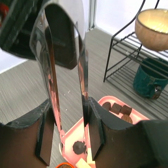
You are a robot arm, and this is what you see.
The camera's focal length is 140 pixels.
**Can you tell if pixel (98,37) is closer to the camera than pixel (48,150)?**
No.

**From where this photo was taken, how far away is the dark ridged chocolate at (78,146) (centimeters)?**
31.2

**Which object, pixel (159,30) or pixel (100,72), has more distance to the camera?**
pixel (100,72)

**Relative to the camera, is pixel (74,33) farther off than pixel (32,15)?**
Yes.

